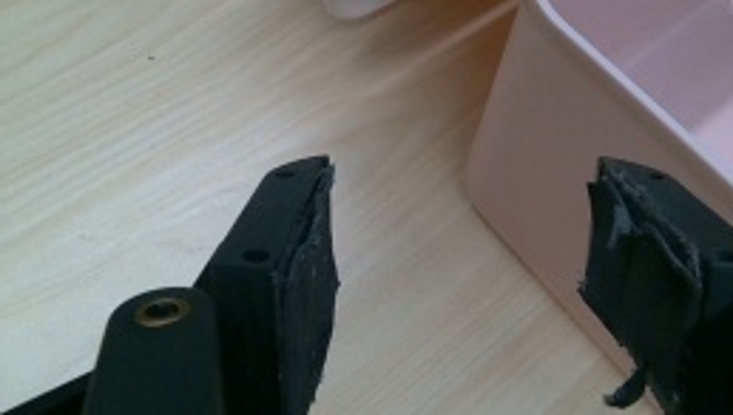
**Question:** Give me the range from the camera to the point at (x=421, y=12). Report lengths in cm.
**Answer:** 30.9 cm.

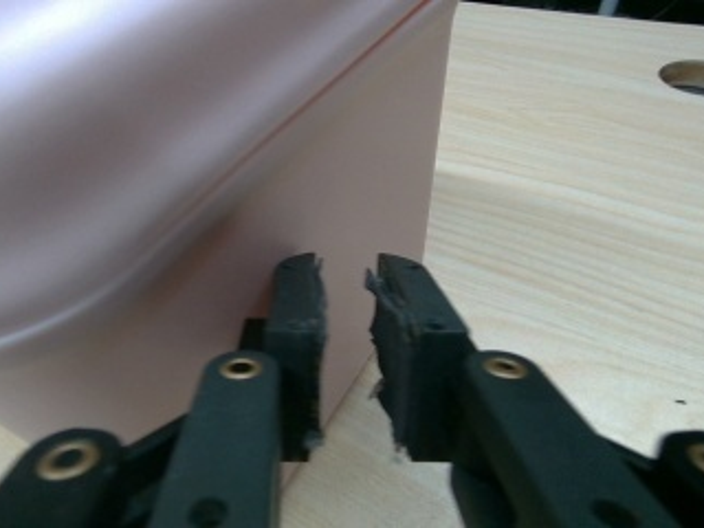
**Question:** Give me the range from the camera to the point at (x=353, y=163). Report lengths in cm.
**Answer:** 11.7 cm.

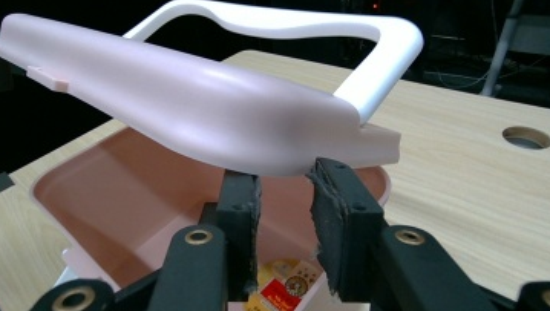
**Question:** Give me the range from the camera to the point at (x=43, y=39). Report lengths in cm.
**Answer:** 15.7 cm.

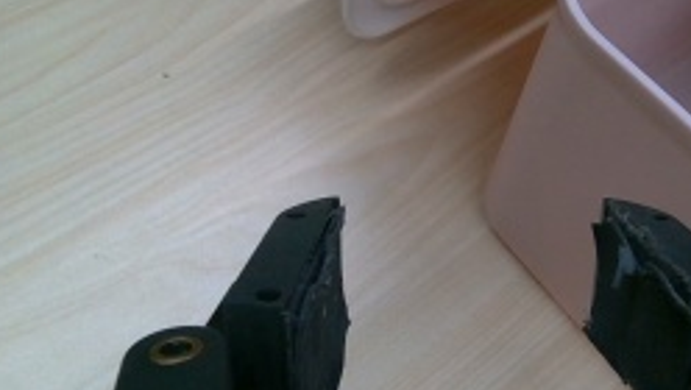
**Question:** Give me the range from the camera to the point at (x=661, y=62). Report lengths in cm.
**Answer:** 28.9 cm.

